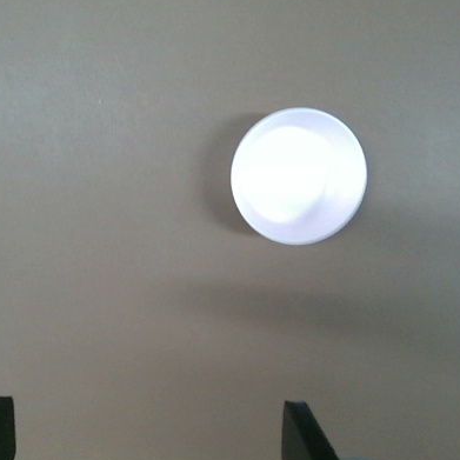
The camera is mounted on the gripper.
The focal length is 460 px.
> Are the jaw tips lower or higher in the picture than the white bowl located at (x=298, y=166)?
lower
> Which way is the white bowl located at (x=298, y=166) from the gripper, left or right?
right
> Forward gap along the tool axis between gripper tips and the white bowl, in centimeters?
28.4 cm
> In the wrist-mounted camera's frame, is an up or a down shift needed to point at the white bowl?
up
